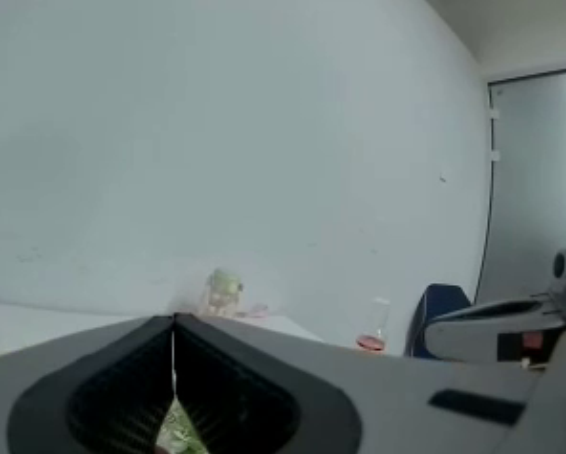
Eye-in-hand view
1. From the viewpoint of this shot, is point (71, 271) under 0.3 meters away?
no
2. What's the depth to point (35, 171), in m?
roughly 0.483 meters
3. Estimate depth: point (272, 133). Use m.
roughly 0.898 meters
4. Depth estimate for point (207, 267), please. Use m.
roughly 0.826 meters
